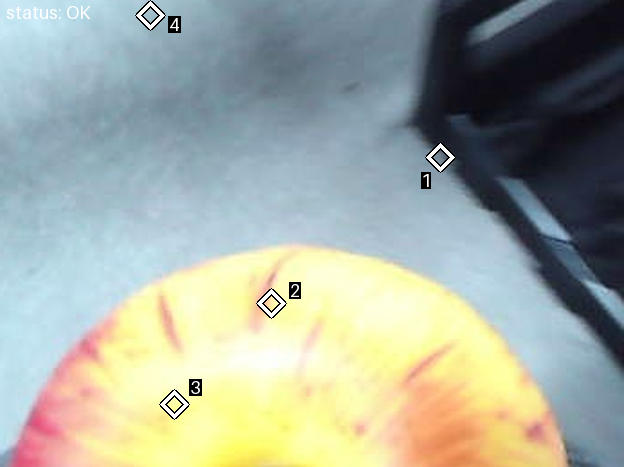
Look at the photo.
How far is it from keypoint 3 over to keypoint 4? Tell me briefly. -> Straight line: 12.4 in.
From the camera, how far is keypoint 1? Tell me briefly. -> Approximately 13.5 in.
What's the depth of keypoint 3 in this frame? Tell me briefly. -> 3.4 in.
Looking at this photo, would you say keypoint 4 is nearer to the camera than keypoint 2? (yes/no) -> no
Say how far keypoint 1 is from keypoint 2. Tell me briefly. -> Just about 10.2 in.
